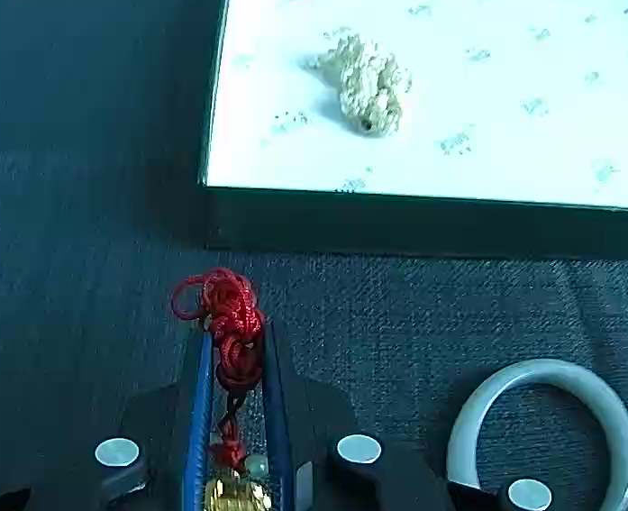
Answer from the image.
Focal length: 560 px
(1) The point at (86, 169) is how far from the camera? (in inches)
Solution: Approximately 8.3in
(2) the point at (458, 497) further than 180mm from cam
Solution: Nope
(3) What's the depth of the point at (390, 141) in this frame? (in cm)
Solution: Approximately 23.1cm
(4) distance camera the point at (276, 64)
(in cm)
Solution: Approximately 25.3cm
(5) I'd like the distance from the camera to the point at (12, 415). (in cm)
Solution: Approximately 15.3cm
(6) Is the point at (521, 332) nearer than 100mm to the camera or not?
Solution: Nope
